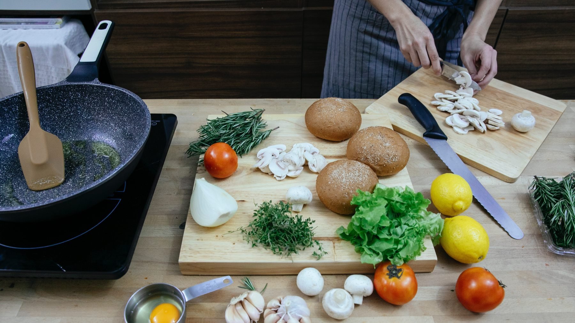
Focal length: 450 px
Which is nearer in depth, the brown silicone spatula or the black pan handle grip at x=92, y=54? The brown silicone spatula.
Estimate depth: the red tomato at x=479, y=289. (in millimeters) Roughly 566 mm from the viewpoint.
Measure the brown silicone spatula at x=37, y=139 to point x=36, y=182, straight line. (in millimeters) Estimated: 64 mm.
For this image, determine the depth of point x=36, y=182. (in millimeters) Its depth is about 656 mm.
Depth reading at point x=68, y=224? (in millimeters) About 637 mm from the camera.
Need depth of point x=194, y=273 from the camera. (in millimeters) 642 mm or so.
